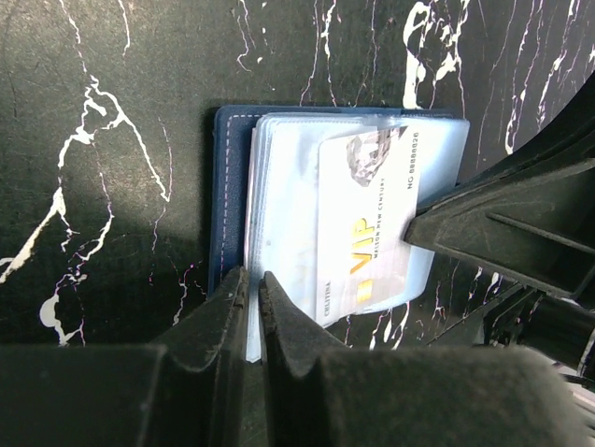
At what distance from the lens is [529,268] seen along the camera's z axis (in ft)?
0.657

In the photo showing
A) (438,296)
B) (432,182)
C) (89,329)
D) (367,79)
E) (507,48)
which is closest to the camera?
(89,329)

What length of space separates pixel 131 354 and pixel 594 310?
0.212 metres

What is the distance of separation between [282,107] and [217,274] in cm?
6.5

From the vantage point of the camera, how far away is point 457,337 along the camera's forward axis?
1.152 feet

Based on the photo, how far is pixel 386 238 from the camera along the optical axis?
192 millimetres

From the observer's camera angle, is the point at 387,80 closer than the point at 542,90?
Yes

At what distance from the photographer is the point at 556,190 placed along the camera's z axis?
0.187 meters

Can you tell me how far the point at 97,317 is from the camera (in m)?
0.119

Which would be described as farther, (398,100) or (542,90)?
(542,90)

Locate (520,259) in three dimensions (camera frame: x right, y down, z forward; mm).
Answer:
(104, 17, 199)

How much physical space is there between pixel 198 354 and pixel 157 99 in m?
0.077

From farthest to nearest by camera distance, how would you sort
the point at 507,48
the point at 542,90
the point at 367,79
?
1. the point at 542,90
2. the point at 507,48
3. the point at 367,79

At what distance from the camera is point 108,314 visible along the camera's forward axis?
0.399 feet

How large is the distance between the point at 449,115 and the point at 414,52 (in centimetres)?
5.2

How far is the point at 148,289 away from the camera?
0.130 meters

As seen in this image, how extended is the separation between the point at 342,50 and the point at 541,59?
8.32 inches

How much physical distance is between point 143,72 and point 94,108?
17 millimetres

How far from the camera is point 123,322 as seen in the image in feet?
0.414

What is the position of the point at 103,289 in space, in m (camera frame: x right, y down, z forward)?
(-0.060, 0.020, 0.118)

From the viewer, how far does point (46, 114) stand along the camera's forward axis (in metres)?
0.095

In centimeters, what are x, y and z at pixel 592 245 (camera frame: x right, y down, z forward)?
(12.8, 1.0, 18.8)

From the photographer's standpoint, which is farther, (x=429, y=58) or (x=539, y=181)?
(x=429, y=58)
